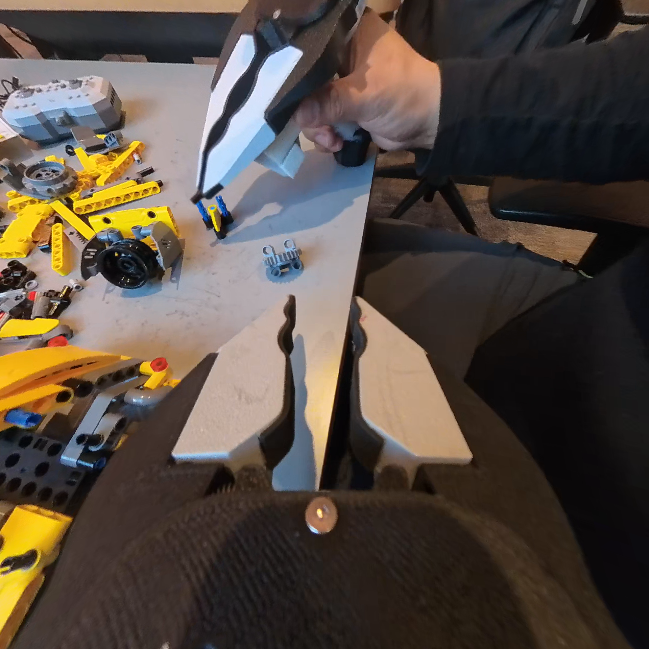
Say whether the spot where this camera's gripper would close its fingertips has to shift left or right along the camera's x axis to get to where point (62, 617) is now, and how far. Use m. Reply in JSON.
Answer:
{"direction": "left", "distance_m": 0.040}

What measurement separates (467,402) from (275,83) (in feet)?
0.65

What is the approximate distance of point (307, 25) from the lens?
15.5cm

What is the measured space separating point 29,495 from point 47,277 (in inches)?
6.72

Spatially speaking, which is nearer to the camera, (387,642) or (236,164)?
(387,642)

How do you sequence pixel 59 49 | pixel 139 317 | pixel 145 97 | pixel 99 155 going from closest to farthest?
pixel 139 317 → pixel 99 155 → pixel 145 97 → pixel 59 49

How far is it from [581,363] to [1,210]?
494 mm

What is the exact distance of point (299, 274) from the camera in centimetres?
20.6

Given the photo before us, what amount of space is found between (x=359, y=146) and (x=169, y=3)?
13.47 inches

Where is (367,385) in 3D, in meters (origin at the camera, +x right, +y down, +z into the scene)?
(0.013, 0.018, 0.082)

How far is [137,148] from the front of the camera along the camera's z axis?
0.29 metres

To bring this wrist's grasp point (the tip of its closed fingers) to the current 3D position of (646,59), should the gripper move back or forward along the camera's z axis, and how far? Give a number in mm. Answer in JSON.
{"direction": "forward", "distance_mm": 40}

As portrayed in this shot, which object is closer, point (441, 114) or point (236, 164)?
point (236, 164)

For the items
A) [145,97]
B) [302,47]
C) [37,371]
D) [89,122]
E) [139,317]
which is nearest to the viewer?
[37,371]

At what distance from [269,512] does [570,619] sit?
0.157 ft

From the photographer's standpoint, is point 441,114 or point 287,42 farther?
point 441,114

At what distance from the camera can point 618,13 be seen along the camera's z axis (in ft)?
1.82

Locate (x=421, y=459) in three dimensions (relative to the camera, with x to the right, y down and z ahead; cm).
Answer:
(2.2, 3.1, 6.3)

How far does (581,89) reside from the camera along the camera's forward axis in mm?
203

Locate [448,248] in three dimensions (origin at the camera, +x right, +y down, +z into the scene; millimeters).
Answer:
(147, -91, 325)

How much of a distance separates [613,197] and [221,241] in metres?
0.39

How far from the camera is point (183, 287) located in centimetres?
20.4

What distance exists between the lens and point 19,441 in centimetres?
12.7

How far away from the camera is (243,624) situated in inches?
1.52

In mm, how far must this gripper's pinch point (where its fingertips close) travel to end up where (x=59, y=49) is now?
697

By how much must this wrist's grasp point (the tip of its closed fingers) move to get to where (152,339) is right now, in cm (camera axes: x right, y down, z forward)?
(-11.7, 2.5, 3.3)

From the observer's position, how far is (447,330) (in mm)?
275
